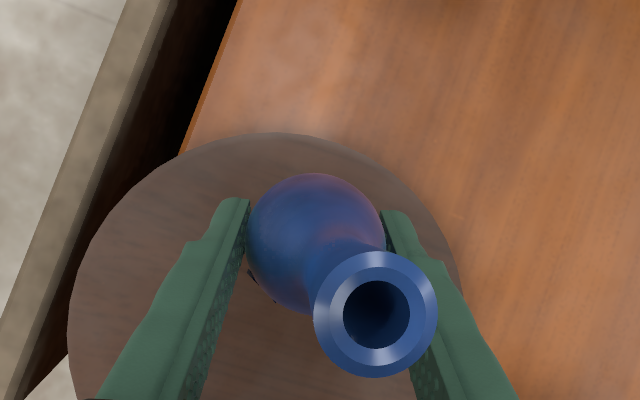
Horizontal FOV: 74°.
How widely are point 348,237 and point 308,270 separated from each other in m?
0.012

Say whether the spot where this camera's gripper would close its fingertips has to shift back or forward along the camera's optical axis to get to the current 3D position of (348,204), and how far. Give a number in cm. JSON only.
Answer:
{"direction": "back", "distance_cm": 5.2}

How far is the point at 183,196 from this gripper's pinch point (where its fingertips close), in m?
0.090

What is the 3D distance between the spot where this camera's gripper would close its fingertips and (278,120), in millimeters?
95

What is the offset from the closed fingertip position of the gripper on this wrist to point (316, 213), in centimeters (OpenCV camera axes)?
(0.2, -0.6, -5.9)

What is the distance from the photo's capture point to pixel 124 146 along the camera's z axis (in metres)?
0.273

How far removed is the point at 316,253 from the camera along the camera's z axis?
3.22 inches

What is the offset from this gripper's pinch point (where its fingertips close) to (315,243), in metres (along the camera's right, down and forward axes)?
(0.001, 0.000, -0.077)

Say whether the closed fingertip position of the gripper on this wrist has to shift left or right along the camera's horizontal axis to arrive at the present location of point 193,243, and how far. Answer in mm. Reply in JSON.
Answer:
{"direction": "left", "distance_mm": 35}

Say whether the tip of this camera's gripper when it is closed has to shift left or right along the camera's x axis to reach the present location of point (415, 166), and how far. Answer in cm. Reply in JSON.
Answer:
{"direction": "right", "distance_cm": 5.9}

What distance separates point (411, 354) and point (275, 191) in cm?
8.8

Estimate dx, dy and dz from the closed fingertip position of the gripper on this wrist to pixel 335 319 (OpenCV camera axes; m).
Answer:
(0.005, 0.007, -0.111)

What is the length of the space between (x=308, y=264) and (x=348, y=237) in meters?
0.010

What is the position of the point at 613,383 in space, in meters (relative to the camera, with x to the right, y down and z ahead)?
(0.184, 0.115, 0.265)

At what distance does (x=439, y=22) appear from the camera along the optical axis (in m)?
0.252

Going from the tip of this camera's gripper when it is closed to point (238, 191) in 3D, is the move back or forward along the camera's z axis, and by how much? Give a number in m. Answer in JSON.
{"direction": "forward", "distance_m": 0.062}

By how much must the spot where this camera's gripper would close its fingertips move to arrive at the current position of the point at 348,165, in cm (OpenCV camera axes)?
(1.8, -2.8, 6.2)

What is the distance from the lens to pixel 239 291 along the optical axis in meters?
0.234

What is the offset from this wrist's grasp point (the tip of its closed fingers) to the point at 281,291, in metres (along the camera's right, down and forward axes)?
(-0.008, 0.016, -0.053)

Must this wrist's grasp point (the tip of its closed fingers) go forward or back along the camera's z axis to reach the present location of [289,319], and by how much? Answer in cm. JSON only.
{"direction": "forward", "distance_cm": 6.9}
